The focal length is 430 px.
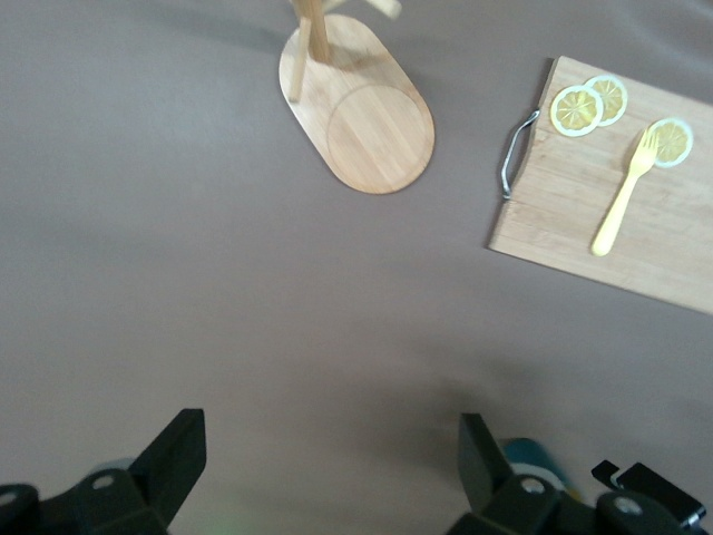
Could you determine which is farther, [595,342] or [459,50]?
[595,342]

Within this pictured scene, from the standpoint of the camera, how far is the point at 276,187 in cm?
53.7

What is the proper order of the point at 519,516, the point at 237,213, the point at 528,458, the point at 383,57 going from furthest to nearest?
the point at 528,458, the point at 237,213, the point at 383,57, the point at 519,516

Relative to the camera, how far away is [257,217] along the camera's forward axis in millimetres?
543

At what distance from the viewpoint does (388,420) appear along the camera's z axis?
1.965 feet

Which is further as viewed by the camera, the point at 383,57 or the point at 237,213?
the point at 237,213

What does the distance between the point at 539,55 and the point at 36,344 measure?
739 mm

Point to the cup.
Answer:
(537,459)

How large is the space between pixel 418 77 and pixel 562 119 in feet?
0.59

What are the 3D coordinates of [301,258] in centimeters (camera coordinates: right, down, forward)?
(-7.5, -1.8, 55.4)

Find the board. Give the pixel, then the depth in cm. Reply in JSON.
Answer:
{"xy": [557, 212], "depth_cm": 53.6}

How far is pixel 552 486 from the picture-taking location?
105 millimetres

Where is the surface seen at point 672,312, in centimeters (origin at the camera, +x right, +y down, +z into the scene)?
(42.1, 5.5, 57.7)

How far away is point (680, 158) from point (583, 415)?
1.176 ft

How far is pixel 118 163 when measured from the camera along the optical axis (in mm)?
527

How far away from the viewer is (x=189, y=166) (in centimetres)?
52.9

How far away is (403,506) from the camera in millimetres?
625

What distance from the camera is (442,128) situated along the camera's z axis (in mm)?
528

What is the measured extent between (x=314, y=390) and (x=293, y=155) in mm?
311
